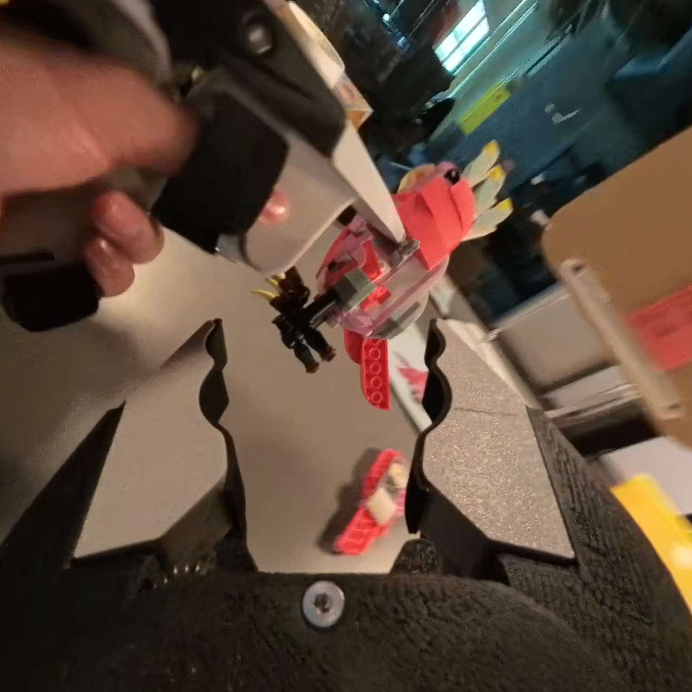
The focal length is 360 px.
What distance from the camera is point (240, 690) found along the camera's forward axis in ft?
0.136

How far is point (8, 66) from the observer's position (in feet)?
0.258

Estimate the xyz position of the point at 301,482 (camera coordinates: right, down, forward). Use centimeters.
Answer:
(-2.5, 7.7, 20.2)

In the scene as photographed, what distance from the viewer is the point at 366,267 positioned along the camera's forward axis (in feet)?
0.536

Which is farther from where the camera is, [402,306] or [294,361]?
[294,361]

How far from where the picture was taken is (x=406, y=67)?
3420mm

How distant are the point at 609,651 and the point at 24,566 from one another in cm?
8.7

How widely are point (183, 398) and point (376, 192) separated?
0.106m

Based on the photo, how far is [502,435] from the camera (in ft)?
0.273

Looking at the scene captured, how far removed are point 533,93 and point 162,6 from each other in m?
6.051

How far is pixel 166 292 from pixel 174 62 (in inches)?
4.70

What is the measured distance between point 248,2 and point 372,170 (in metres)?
0.063

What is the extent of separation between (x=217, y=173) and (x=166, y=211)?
0.071 feet

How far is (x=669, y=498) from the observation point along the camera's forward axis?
4.012 meters

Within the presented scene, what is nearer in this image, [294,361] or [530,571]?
[530,571]

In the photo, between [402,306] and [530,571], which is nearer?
[530,571]

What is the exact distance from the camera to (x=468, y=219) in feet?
0.627

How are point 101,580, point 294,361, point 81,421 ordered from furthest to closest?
point 294,361 → point 81,421 → point 101,580

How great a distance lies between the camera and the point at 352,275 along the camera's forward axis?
0.515 ft

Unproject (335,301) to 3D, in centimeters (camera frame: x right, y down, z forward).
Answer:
(-0.5, -1.9, 15.5)

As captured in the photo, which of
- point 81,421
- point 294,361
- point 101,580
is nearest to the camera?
point 101,580

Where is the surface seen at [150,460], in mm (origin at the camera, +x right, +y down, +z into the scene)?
(-41, 24, 74)

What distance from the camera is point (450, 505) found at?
67mm
